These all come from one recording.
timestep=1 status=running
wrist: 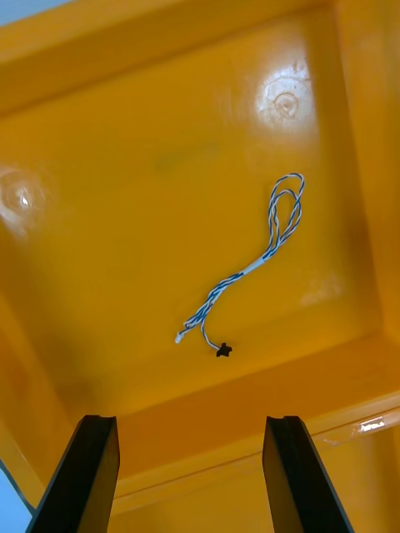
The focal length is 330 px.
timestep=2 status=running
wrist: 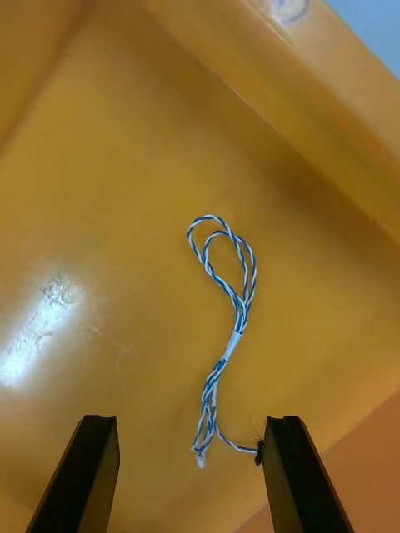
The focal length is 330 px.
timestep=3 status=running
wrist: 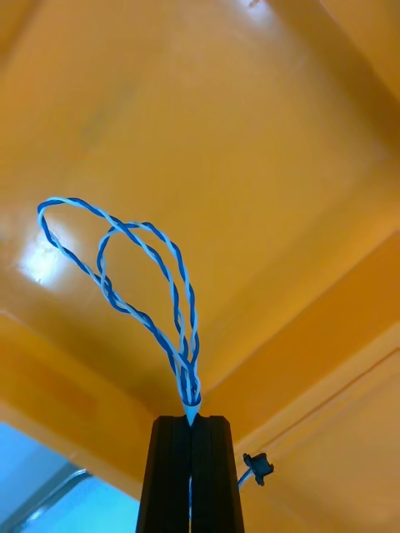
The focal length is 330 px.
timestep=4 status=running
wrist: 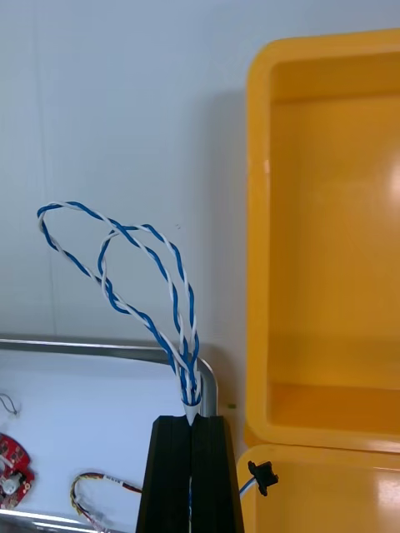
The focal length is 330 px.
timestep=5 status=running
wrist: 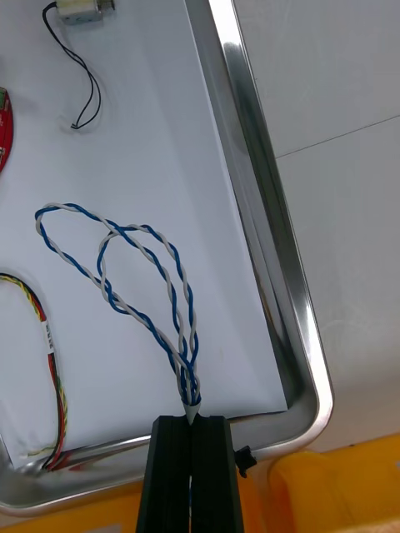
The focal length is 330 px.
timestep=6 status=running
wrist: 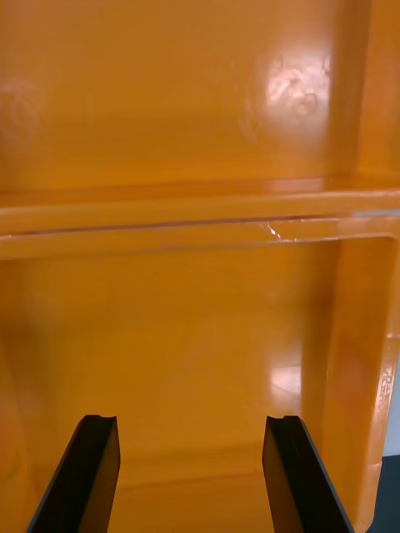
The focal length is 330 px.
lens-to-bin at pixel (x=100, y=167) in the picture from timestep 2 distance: 17.2cm.
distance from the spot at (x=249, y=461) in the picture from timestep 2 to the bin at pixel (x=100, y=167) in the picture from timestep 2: 20.9cm.
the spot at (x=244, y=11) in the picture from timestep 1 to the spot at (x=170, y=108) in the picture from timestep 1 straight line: 7.7cm.
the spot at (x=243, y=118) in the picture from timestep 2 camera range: 16.5cm.
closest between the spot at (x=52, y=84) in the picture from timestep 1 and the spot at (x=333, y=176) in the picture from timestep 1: The spot at (x=52, y=84) in the picture from timestep 1.
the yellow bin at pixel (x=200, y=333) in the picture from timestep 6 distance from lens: 30.3cm.
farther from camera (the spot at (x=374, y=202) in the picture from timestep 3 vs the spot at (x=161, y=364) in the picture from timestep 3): The spot at (x=161, y=364) in the picture from timestep 3.
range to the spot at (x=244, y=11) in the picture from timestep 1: 21.5cm.
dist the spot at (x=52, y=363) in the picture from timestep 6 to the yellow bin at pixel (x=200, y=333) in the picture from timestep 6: 13.6cm.
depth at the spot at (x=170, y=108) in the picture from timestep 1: 23.3cm.
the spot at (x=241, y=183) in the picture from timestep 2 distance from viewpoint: 17.3cm.
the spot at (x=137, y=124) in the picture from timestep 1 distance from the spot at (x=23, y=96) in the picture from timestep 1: 7.5cm.
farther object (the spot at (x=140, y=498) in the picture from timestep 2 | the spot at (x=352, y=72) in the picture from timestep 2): The spot at (x=140, y=498) in the picture from timestep 2.
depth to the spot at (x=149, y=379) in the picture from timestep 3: 29.0cm.
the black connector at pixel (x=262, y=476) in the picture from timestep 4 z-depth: 25.0cm.
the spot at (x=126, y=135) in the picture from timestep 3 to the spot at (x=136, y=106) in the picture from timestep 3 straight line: 1.9cm.
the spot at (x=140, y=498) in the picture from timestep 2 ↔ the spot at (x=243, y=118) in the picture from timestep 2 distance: 25.6cm.
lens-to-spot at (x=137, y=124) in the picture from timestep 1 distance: 23.5cm.
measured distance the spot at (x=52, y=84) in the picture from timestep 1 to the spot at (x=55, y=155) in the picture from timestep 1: 4.6cm.
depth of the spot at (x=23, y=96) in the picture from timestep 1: 21.4cm.
